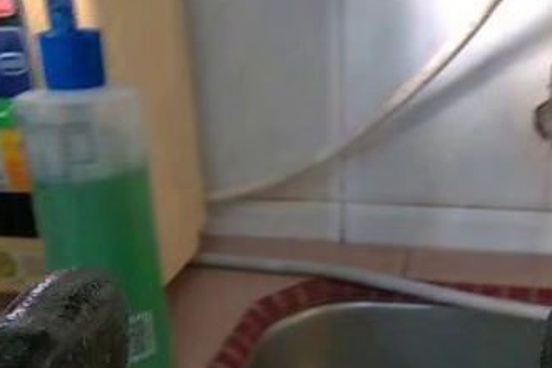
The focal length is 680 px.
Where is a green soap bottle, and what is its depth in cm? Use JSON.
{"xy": [82, 126], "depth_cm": 31.7}
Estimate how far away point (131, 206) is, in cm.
34.0
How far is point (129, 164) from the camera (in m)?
0.335
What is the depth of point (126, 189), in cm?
33.5
